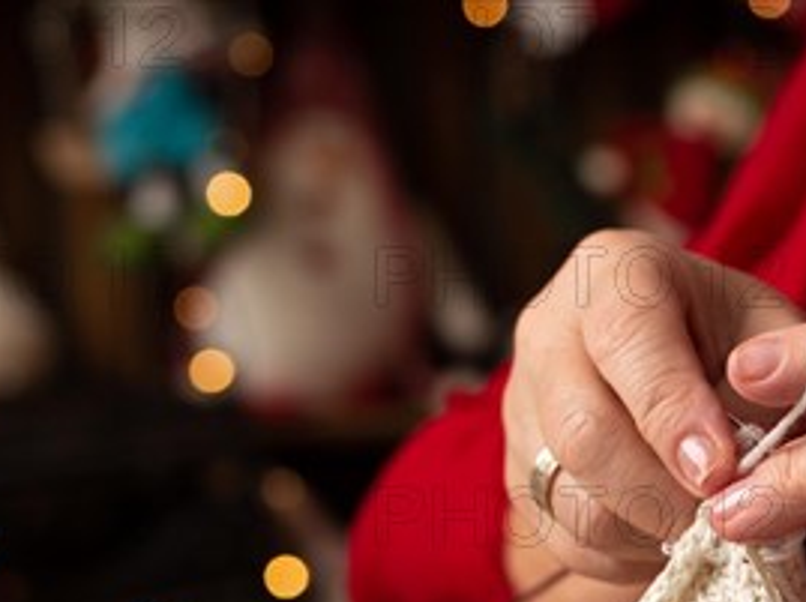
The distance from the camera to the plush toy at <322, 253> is 186cm.
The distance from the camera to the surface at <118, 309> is 197cm.
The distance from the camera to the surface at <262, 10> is 194cm.
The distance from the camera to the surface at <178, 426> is 180cm.
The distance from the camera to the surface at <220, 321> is 187cm.
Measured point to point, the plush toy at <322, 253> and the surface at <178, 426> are 17cm apart.
